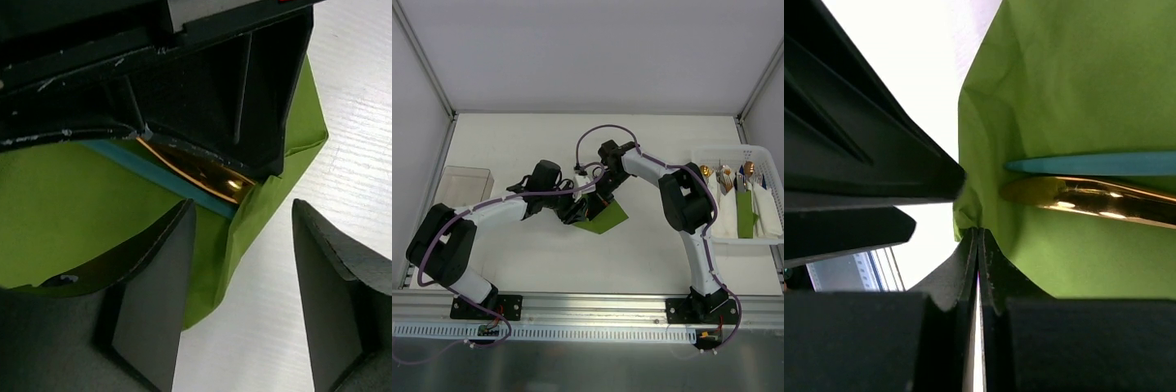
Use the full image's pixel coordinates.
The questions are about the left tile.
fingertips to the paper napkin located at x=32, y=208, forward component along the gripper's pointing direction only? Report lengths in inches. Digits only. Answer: 1.1
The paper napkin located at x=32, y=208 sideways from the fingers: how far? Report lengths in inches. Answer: left: 4.4
